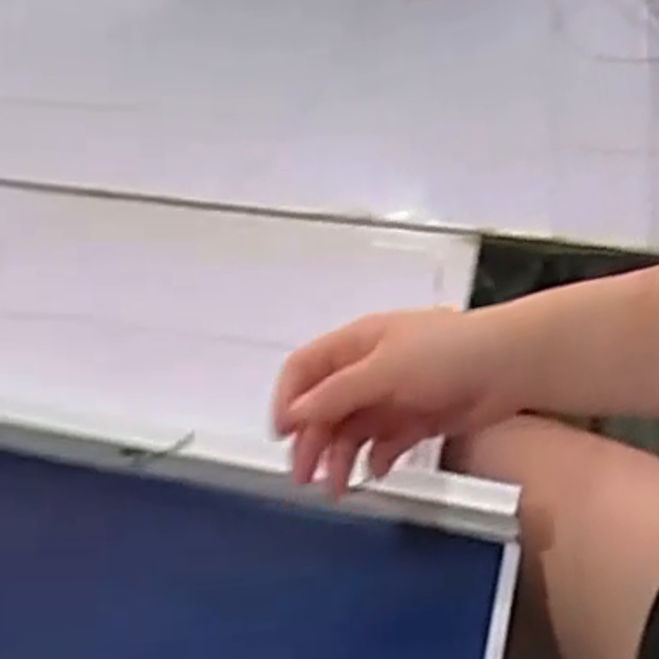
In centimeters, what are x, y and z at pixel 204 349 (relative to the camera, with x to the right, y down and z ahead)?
(-9.1, 1.3, 79.4)

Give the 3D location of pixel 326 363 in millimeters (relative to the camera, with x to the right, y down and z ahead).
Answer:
(-1, 17, 548)

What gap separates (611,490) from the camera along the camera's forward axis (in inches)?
28.11

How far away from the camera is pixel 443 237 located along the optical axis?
2.644 ft

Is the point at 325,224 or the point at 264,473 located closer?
the point at 264,473

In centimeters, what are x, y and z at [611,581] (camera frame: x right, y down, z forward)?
(18.4, 16.3, 70.4)

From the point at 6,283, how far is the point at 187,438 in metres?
0.253

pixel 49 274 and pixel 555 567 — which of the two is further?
pixel 49 274

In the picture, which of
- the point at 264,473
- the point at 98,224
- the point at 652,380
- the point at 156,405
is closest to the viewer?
the point at 652,380

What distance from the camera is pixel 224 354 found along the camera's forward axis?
2.596 feet

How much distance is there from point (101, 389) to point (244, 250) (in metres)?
0.147

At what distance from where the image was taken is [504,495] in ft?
2.103

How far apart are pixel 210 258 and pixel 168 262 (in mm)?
32

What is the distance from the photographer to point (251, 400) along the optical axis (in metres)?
0.776

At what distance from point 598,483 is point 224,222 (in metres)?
0.343

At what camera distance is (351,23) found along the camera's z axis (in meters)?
1.217

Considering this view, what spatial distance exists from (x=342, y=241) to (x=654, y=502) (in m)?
0.297

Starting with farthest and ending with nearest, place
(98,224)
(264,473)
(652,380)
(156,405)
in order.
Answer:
(98,224) > (156,405) > (264,473) > (652,380)

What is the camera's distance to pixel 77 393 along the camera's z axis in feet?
2.544

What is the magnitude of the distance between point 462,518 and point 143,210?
368 mm

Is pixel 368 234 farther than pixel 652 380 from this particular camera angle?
Yes

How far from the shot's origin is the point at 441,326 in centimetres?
54.1

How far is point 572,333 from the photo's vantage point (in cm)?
53.0
